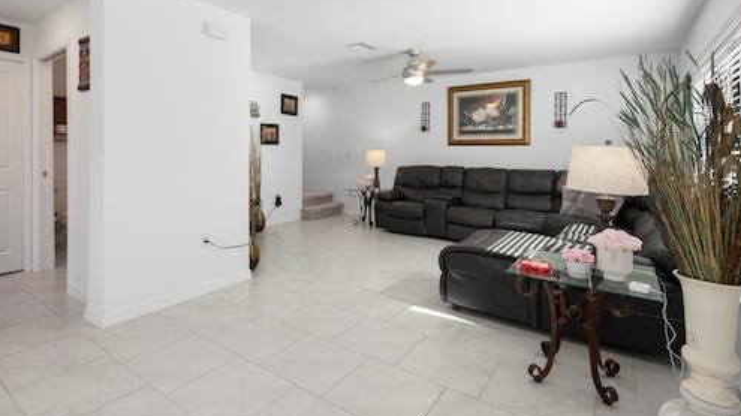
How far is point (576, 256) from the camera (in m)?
2.150
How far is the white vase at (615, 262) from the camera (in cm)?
210.9
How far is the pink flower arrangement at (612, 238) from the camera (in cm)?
208.4
